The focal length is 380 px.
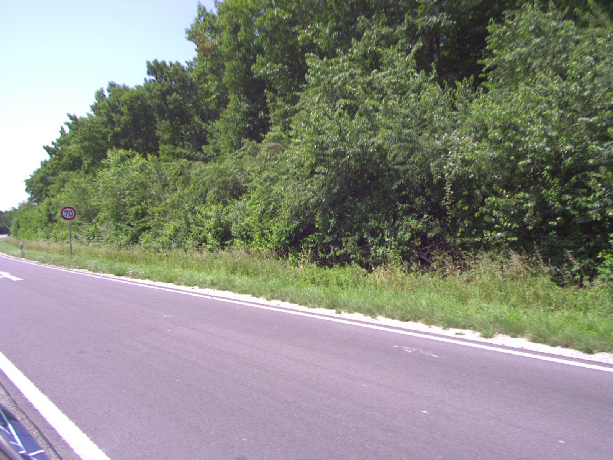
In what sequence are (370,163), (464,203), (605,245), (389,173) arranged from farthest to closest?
1. (389,173)
2. (370,163)
3. (464,203)
4. (605,245)

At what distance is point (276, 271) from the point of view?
36.2 ft

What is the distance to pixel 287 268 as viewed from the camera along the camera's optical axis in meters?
11.2

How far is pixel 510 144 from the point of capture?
8.47 m

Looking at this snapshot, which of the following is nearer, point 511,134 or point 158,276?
point 511,134

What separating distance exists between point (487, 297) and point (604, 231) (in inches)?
171

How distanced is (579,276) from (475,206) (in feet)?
10.2

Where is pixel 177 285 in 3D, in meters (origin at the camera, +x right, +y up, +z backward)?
(-3.69, -1.54, -10.90)

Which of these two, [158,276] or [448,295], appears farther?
[158,276]

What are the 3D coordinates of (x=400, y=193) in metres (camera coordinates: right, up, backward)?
(2.94, 1.12, -11.97)

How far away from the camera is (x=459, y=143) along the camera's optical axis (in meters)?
11.5

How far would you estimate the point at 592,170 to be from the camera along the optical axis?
28.6ft

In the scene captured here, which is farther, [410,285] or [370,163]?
[370,163]

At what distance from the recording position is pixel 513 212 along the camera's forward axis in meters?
9.22

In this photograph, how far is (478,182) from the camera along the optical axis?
10806 millimetres

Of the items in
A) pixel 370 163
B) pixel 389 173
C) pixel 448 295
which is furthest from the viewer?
pixel 389 173

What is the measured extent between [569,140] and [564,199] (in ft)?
4.23

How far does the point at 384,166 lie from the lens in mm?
12820

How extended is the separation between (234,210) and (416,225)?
901 centimetres

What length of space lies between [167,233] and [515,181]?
16.3 m

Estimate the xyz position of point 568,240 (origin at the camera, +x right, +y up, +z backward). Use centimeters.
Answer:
(601, -24, -875)

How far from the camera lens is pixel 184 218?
72.0 feet

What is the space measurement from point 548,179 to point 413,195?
3.53 metres
